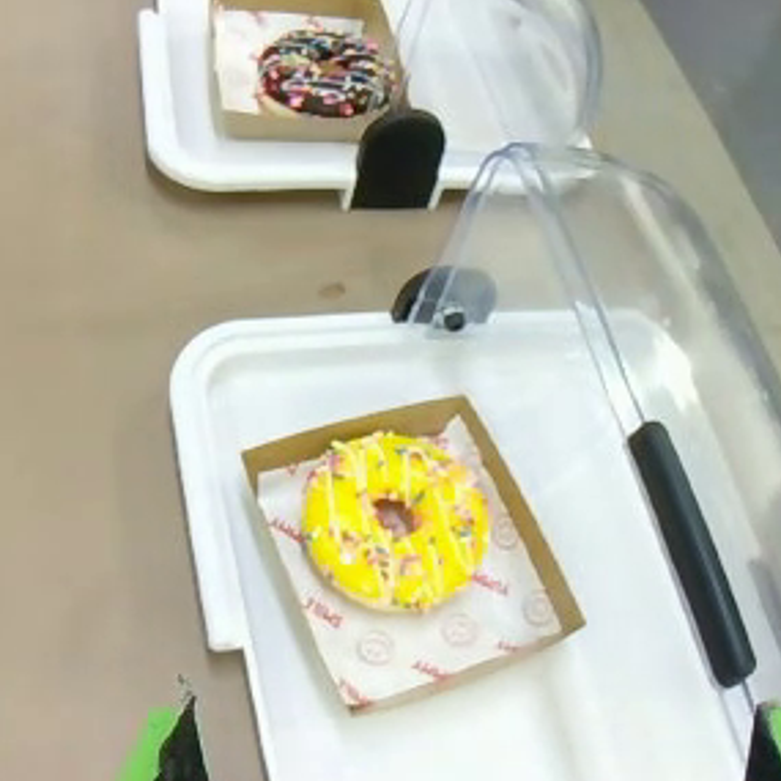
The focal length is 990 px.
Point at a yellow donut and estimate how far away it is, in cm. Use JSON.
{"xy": [390, 502], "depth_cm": 48.7}
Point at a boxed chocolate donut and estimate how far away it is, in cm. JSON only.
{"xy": [305, 61], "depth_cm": 62.7}
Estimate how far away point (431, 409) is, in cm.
52.3
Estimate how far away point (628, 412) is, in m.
0.35
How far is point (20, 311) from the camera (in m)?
0.52
